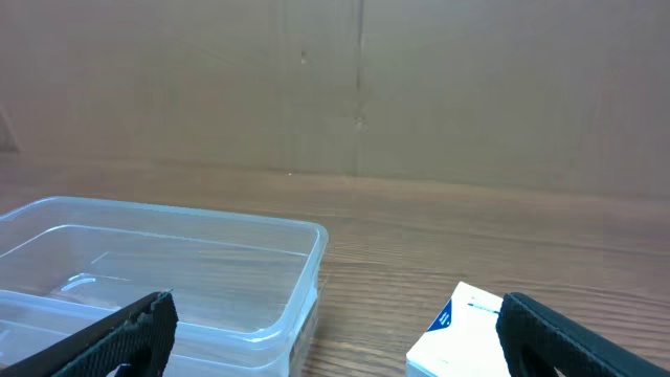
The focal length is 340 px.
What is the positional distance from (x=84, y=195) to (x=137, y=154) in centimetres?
17.0

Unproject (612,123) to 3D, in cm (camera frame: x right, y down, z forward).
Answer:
(43.7, -10.0, 52.3)

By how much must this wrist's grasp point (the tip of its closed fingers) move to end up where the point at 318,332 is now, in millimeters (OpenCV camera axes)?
(-12, 103, 227)

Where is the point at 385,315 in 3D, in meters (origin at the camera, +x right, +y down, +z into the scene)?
(0.053, 0.128, 0.337)

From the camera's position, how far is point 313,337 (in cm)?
31.4

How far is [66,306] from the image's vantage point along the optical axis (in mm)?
223

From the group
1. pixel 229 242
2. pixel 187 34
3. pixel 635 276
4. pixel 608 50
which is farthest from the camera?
pixel 187 34

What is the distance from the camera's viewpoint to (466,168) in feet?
1.981

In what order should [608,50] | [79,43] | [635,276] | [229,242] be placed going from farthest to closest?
1. [79,43]
2. [608,50]
3. [635,276]
4. [229,242]

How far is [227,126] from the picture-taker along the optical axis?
0.671m

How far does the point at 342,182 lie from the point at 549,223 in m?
0.332

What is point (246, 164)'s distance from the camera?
2.294 feet

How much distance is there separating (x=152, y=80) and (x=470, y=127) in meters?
0.606

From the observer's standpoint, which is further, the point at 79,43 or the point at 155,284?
the point at 79,43

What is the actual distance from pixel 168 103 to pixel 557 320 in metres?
0.742

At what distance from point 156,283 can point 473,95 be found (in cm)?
52.9

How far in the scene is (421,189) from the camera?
600mm

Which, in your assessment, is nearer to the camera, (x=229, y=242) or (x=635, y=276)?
(x=229, y=242)

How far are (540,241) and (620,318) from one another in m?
0.134

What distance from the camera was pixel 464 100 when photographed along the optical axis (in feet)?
1.830

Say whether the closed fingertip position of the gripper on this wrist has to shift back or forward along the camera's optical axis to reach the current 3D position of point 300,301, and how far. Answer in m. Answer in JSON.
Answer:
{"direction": "forward", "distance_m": 0.133}

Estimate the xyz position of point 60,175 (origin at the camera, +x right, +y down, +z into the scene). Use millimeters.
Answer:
(-556, -24, 687)

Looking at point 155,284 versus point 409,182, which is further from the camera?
point 409,182

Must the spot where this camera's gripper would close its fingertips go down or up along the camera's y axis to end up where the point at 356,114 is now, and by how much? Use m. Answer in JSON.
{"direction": "up", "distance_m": 0.164}

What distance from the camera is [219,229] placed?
0.332 metres

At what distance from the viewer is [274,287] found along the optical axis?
346mm

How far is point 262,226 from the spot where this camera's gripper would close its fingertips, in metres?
0.233
